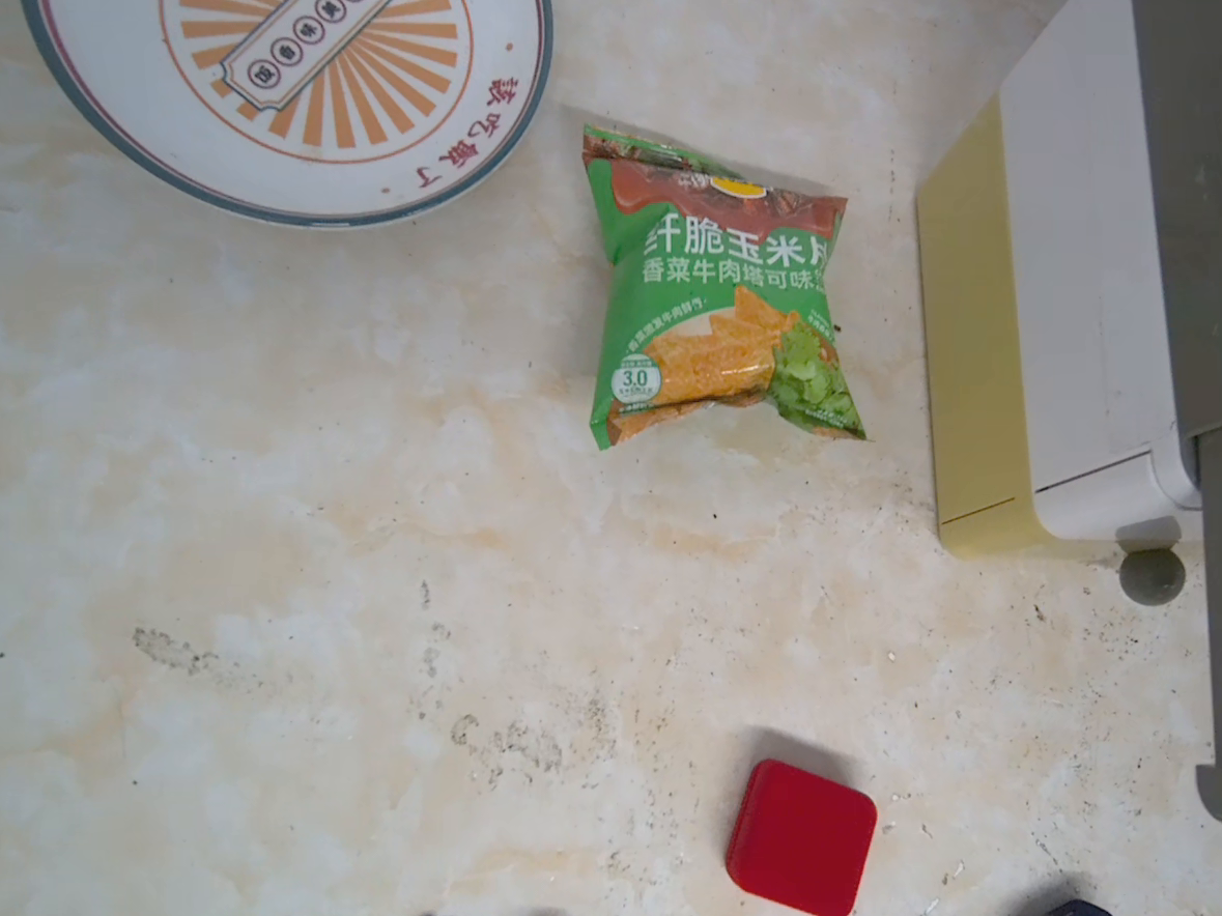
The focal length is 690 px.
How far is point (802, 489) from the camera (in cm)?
34.7
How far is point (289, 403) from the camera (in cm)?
29.2
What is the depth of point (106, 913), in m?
0.257
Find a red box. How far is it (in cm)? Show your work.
Location: (802, 835)
Edge pixels: (738, 818), (865, 860)
Span in the image = sqrt((865 - 738)^2 + (860 - 818)^2) = 134 px
True span ≈ 6.0 cm
Depth = focal length * true span / span in the image = 690 * 6.0 / 134 = 30.9 cm
